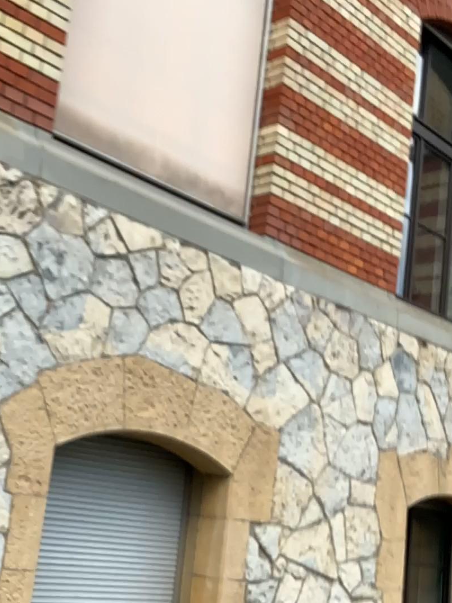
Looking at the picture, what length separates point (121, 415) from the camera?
15.7ft

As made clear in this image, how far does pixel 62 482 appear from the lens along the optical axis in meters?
4.81

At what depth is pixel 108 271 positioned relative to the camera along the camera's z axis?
16.0 feet

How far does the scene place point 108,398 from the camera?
4756 mm

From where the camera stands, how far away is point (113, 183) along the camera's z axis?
16.4 ft

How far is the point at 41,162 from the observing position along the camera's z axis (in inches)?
184

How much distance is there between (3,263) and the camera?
441cm

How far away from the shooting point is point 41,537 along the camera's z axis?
15.5ft

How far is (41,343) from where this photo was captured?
455cm
